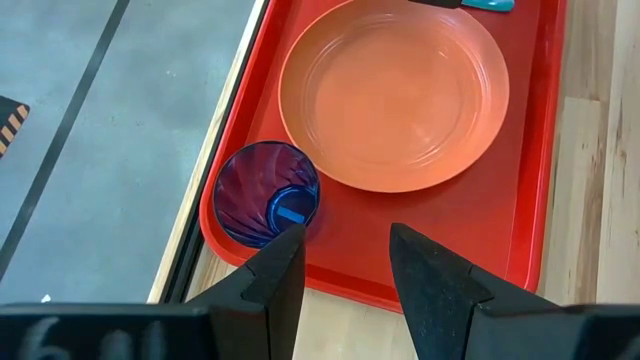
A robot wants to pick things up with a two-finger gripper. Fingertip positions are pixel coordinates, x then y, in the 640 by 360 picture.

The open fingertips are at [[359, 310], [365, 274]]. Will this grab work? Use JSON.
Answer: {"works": true}

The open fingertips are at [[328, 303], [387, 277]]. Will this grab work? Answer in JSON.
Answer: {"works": false, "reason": "slips"}

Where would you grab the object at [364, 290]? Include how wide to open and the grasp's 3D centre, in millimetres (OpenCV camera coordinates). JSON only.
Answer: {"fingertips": [[348, 309], [357, 269]], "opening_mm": 41, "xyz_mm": [32, 110, 337]}

